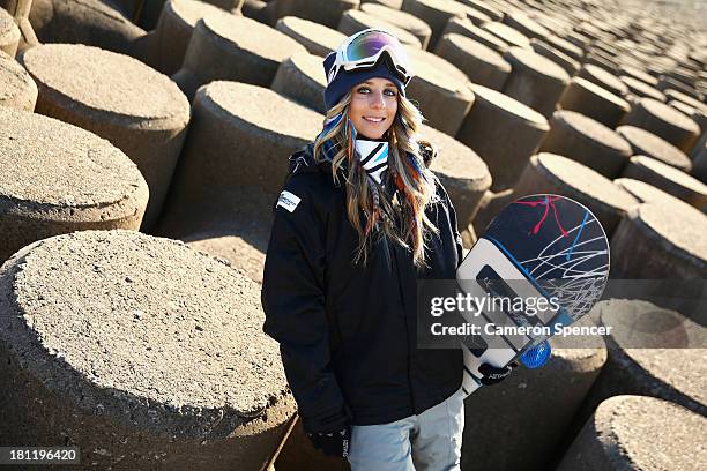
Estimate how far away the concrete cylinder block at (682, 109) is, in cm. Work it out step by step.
Endpoints: (669, 101), (696, 114)
Real size ≈ 35.7 cm
Size in pixels = √((696 - 669)² + (114 - 101)²) = 30 px
Focal length ≈ 850 px
Depth = focal length · real size / size in pixels = 850 · 35.7 / 30 = 1011.5 cm
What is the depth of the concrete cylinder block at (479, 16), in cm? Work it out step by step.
Endpoints: (464, 6), (491, 21)
Real size ≈ 34.8 cm
Size in pixels = √((491 - 464)² + (21 - 6)²) = 31 px
Depth = focal length · real size / size in pixels = 850 · 34.8 / 31 = 954.2 cm
